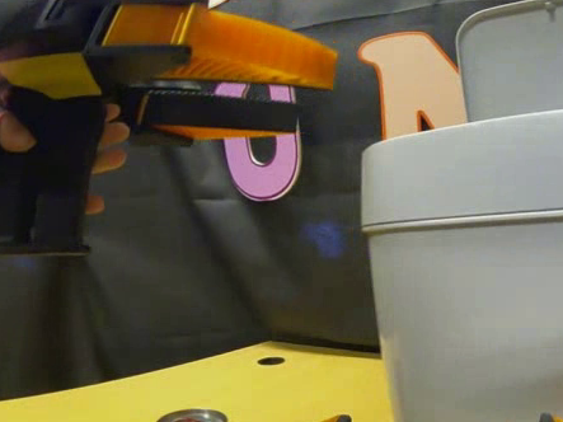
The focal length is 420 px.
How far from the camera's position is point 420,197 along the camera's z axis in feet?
0.55

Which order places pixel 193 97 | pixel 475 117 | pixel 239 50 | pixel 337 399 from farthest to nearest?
pixel 337 399, pixel 475 117, pixel 193 97, pixel 239 50

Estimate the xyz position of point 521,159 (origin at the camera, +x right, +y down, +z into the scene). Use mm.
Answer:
(90, -25, 135)

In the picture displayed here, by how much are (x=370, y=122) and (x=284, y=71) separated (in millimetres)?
522

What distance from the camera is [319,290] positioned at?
772mm

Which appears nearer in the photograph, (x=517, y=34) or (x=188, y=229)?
(x=517, y=34)

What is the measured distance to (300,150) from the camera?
75.3 cm

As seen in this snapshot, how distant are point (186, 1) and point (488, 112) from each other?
0.901 ft

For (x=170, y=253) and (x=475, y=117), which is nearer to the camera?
(x=475, y=117)

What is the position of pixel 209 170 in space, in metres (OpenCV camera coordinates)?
(-0.167, -0.100, 0.898)

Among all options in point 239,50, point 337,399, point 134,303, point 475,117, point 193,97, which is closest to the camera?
point 239,50

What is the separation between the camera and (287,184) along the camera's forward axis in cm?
76.8

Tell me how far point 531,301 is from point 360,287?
606mm

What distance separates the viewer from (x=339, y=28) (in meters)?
0.71

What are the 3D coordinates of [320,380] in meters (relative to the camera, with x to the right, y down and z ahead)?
(0.047, 0.316, 0.624)

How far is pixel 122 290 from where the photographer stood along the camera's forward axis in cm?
89.7

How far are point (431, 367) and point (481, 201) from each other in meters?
0.09

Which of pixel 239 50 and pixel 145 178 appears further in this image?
pixel 145 178

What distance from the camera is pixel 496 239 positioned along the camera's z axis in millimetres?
141

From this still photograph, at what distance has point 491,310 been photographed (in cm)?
14.0

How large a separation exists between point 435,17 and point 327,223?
46.3 cm

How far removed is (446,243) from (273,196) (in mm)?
641

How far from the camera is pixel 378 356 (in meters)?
0.73
